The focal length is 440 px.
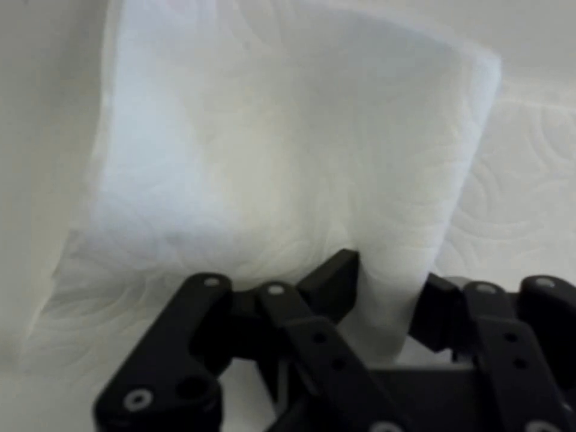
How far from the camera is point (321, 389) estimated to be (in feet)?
0.260

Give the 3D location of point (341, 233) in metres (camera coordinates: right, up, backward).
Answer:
(0.018, -0.006, -0.155)

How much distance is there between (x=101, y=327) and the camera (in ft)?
0.506

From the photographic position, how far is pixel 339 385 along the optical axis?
8.0 centimetres

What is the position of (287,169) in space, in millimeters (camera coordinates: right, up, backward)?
(0, 16, -154)

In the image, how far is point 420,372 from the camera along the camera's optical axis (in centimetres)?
9.4

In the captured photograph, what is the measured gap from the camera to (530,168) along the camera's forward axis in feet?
0.536

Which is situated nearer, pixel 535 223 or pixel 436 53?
pixel 436 53

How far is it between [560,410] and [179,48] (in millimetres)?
134

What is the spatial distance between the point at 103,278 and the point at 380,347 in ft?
0.318

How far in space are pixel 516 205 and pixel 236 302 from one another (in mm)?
111

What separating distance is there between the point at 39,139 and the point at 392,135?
0.117 meters

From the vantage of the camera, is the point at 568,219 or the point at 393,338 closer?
the point at 393,338

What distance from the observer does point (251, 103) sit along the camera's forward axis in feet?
0.487

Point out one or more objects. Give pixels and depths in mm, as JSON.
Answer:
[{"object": "white cloth", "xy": [259, 168], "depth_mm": 153}]

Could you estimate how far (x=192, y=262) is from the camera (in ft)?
0.500

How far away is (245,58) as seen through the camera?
14.4 cm
